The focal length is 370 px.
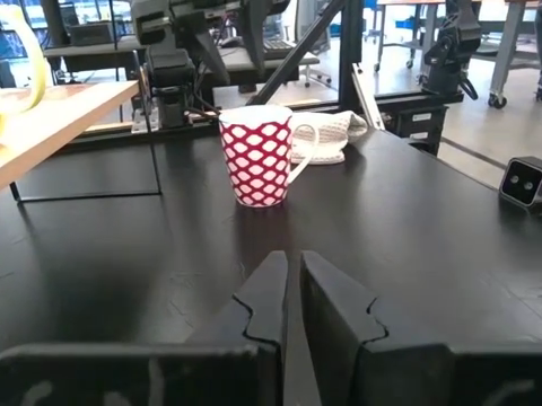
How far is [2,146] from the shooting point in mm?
235

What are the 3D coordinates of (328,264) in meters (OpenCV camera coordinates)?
(0.015, 0.016, 0.095)

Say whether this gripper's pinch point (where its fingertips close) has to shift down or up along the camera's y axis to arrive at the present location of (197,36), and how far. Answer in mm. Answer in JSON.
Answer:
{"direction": "up", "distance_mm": 191}

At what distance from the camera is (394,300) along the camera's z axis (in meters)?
0.30

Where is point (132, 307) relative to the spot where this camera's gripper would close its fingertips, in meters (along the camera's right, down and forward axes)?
(-0.126, 0.070, 0.200)

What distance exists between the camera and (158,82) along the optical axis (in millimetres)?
652

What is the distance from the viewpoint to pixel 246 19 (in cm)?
39.3

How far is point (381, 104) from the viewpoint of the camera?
81.7 cm

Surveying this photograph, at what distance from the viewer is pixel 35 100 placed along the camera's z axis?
21.8cm

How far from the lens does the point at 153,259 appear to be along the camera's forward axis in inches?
14.50

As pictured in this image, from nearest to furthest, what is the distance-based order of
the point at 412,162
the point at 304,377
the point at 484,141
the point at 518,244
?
1. the point at 304,377
2. the point at 518,244
3. the point at 412,162
4. the point at 484,141

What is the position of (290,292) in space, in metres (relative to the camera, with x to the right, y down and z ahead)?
(0.017, 0.078, 0.318)

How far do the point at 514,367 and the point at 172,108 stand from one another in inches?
28.20

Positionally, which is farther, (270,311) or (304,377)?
(304,377)

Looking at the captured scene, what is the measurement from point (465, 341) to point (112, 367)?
0.29m

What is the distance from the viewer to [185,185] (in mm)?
518

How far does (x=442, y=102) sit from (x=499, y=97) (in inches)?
133.41

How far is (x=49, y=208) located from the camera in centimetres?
47.8

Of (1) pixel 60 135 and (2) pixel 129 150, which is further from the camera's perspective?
(2) pixel 129 150

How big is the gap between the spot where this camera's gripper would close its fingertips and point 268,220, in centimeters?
31.4

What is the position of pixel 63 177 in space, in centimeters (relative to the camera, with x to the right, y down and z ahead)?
(-32.9, -4.0, 56.7)

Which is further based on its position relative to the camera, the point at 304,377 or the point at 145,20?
the point at 145,20

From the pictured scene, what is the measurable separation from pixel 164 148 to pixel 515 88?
467.7cm

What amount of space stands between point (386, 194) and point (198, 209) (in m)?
0.24

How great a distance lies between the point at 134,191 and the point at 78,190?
0.09m

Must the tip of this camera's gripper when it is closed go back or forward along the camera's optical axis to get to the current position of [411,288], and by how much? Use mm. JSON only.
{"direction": "forward", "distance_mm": 205}

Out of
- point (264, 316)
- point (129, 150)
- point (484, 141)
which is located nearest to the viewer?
point (264, 316)
